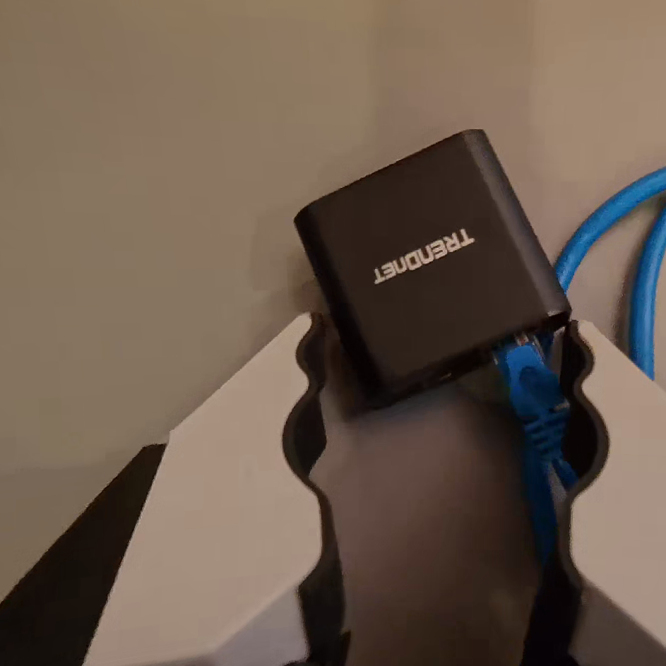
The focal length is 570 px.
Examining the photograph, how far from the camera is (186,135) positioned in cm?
18.2

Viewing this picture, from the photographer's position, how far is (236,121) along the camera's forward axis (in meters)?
0.180

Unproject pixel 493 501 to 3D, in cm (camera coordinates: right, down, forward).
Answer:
(4.1, 4.3, 13.6)

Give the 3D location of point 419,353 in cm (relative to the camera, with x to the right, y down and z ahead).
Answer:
(2.1, 0.5, 12.7)

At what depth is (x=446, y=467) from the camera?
14.0 cm

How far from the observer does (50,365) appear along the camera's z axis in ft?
0.549

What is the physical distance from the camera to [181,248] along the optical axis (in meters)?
0.171

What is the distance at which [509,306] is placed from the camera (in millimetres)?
125

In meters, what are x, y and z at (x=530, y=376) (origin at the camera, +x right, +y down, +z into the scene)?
(0.047, 0.011, 0.127)

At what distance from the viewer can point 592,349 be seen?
4.27 inches

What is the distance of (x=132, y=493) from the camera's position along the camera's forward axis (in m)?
0.088

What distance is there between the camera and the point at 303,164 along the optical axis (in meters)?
0.173

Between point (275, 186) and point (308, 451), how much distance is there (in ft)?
0.303
